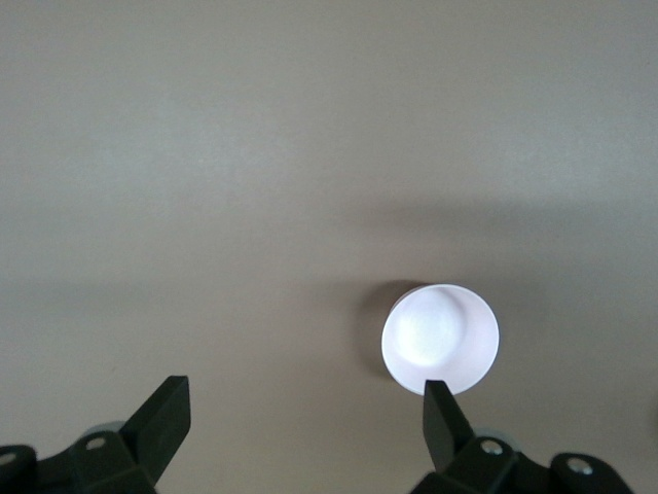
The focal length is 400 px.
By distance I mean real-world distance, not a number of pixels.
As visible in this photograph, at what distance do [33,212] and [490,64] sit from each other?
19.61 inches

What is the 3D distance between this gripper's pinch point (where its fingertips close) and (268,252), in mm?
278

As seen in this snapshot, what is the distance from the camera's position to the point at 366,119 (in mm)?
407

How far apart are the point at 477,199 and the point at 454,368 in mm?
187

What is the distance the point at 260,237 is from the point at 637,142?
0.411 m

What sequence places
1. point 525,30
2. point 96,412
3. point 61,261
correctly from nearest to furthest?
point 525,30
point 61,261
point 96,412

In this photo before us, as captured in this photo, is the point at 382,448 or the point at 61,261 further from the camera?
the point at 382,448

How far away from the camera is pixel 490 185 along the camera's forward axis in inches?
16.59

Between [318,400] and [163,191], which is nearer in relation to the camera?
[163,191]

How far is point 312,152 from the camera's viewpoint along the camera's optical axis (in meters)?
0.412

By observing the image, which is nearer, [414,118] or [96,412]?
[414,118]

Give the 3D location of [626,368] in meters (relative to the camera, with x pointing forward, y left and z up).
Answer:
(0.460, -0.343, -0.137)

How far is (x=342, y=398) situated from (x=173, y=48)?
1.356ft

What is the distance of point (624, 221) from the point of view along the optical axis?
43.1 centimetres

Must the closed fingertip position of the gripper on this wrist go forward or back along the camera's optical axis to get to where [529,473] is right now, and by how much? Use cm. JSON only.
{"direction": "back", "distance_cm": 6.3}

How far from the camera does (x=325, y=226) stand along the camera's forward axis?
425mm

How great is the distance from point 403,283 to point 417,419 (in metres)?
0.166

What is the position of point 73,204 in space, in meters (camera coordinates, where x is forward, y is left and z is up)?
(0.415, 0.272, 0.050)

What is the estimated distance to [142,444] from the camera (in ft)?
0.378

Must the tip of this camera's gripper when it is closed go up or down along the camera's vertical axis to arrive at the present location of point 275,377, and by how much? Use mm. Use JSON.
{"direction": "down", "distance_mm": 81}

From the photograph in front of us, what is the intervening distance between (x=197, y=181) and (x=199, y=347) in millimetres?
183

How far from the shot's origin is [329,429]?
466 mm

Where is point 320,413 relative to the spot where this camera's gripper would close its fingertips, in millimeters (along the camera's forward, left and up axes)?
(298, 4, -126)

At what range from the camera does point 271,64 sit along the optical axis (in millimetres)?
395

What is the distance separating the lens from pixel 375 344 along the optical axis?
0.450m

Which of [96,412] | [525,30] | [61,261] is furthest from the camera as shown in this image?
[96,412]

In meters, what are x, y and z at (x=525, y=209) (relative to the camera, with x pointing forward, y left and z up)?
(0.427, -0.208, 0.045)
